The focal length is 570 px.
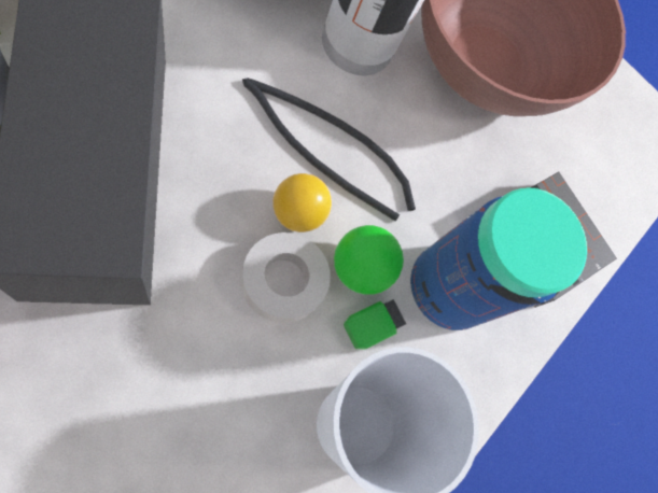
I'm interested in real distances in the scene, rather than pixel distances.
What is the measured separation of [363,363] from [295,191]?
0.463 feet

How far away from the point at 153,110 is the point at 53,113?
0.057 m

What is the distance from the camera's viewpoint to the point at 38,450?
0.352 meters

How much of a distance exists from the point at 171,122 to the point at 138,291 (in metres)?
0.149

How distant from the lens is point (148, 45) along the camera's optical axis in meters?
0.371

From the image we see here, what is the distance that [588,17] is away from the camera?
0.505 m

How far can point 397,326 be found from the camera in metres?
0.419

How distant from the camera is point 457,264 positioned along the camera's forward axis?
0.362m

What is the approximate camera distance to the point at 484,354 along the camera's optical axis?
0.440 meters

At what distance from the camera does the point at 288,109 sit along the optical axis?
0.465 metres

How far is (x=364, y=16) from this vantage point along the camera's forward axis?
1.401 ft

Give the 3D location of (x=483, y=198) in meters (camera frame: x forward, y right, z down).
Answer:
(0.482, 0.128, -0.040)

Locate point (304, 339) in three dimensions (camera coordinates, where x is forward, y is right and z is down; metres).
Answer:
(0.411, -0.018, 0.067)

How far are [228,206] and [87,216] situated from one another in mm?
119

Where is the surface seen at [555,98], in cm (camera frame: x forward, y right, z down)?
(49.7, 19.3, -12.6)

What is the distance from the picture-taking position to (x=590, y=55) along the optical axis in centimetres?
49.9
